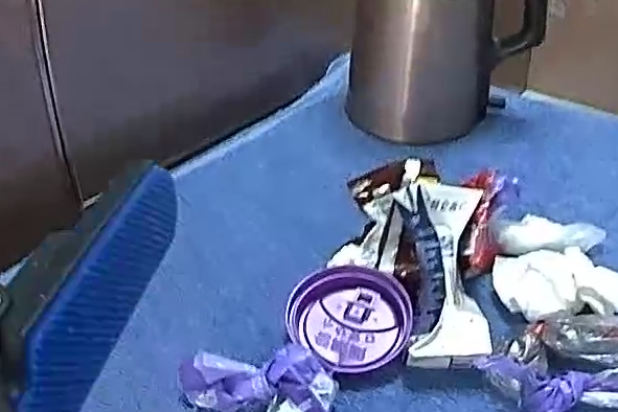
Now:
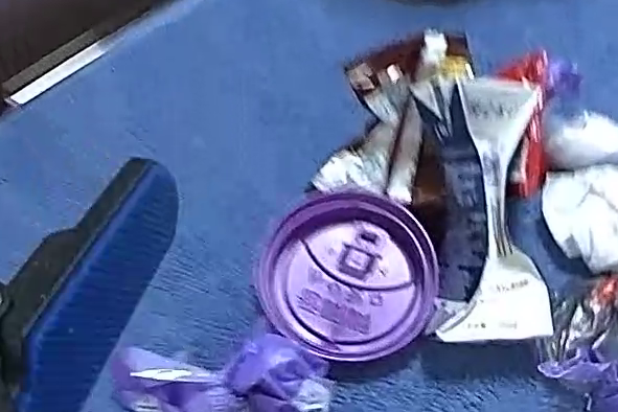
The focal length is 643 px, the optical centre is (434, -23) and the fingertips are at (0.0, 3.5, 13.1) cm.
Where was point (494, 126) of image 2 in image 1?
[448, 216]
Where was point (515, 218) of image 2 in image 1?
[473, 287]
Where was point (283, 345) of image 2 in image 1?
[303, 351]
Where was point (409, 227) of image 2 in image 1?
[394, 289]
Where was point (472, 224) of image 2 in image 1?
[434, 281]
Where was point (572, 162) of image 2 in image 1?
[516, 250]
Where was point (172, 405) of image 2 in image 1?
[224, 392]
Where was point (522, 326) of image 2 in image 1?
[469, 349]
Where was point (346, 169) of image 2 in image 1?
[350, 255]
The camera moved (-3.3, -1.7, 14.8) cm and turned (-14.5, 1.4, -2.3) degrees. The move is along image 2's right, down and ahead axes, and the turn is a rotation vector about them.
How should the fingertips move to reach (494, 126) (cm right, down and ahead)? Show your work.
Match in image 1: (448, 216)
Lens distortion: too large to triangulate
Estimated depth ≈ 29.3 cm
Right of the camera = (x − centre x) × depth / focal length = (494 − 434) × 29.3 / 643 = 2.7 cm
Down from the camera = (y − centre y) × depth / focal length = (126 − (-23)) × 29.3 / 643 = 6.8 cm
Offset = (right, down, depth) − fingertips = (2.7, 6.8, 29.3) − (0.0, 3.5, 13.1) = (2.7, 3.3, 16.2) cm
Would closing now pinch that exact spot? no
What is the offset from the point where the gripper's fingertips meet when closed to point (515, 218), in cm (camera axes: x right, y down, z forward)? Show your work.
Match in image 1: (473, 287)
Lens distortion: too large to triangulate
Estimated depth ≈ 33.5 cm
Right of the camera ≈ 4.4 cm
Down from the camera ≈ 13.3 cm
Offset = (right, down, depth) − fingertips = (4.4, 13.3, 33.5) − (0.0, 3.5, 13.1) = (4.4, 9.8, 20.4) cm
Would closing now pinch that exact spot? no
